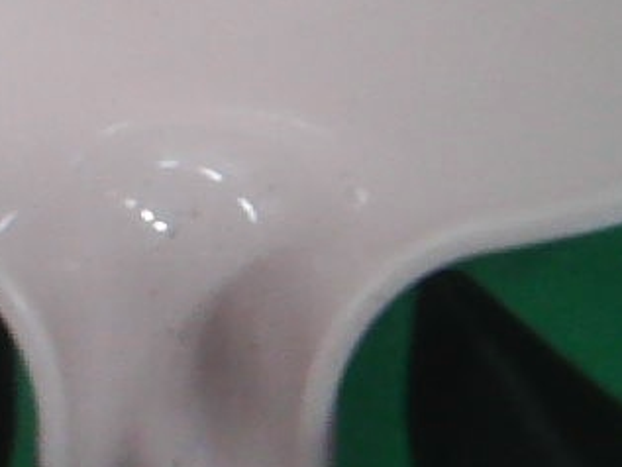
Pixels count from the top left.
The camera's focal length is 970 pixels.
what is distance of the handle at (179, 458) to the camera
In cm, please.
9.8cm
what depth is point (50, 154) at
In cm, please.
10.7cm
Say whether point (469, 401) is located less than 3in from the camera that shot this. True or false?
false
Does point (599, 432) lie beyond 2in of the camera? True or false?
true
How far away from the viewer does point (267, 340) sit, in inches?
4.0in
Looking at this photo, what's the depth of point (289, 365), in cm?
10.3cm
